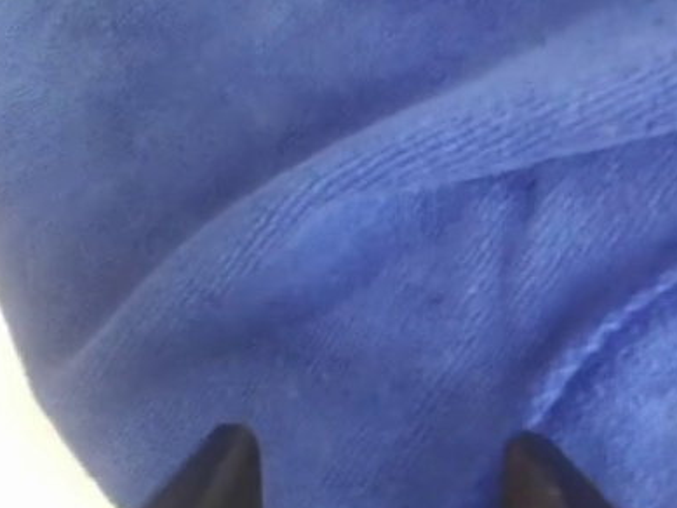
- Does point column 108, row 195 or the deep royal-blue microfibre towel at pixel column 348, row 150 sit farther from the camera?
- I think point column 108, row 195.
